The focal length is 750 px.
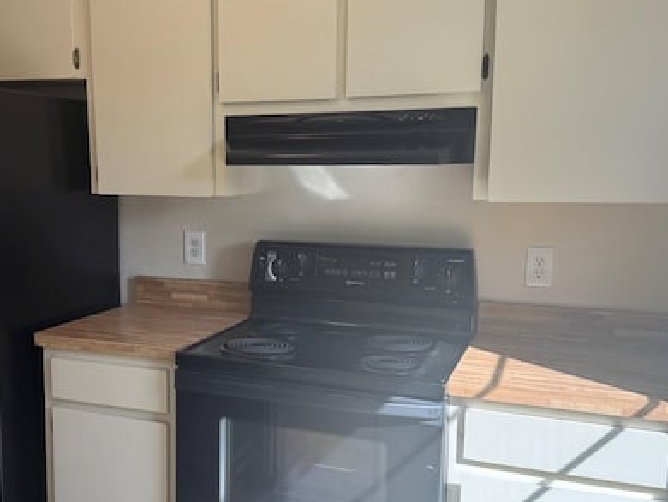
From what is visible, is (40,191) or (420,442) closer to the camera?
(420,442)

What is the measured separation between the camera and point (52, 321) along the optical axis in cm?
226

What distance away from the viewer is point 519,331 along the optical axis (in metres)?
2.24

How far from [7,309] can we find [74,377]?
0.90 ft

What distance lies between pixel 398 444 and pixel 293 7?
1196mm

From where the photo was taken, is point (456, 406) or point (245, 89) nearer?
point (456, 406)

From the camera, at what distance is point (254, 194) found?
8.19ft

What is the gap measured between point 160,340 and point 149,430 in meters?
0.26

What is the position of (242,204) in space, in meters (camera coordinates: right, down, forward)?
(-0.31, -0.16, 2.52)

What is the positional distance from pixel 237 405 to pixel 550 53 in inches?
45.8

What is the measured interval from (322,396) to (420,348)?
1.27ft

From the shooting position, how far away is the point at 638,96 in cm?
185

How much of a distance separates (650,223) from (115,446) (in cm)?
162

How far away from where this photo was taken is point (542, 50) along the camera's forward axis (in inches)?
75.0

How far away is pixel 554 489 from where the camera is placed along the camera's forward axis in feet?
5.58

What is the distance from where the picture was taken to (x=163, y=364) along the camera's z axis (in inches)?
78.7

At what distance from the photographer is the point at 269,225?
250cm

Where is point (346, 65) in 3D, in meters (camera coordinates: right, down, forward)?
(0.03, -0.50, 2.06)

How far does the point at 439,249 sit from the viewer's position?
7.46ft

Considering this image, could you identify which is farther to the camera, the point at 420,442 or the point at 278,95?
the point at 278,95

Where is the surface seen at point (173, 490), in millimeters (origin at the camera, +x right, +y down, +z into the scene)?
(-442, 663, 2001)
